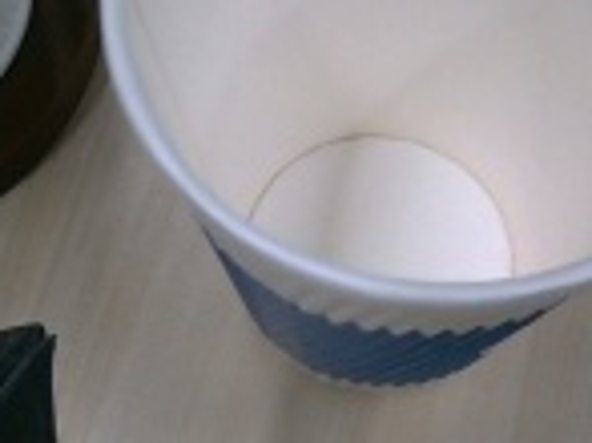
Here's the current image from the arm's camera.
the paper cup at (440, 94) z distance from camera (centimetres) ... 17.7
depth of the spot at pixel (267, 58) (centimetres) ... 15.8
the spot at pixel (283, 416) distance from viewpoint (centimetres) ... 17.5
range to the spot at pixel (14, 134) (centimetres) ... 18.9
